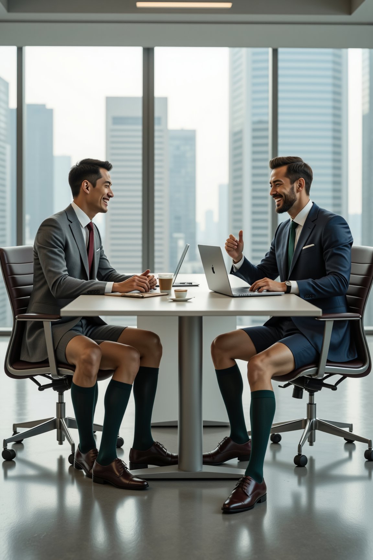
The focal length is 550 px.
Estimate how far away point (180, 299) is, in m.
2.27
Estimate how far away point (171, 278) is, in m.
3.08
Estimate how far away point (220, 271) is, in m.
2.52
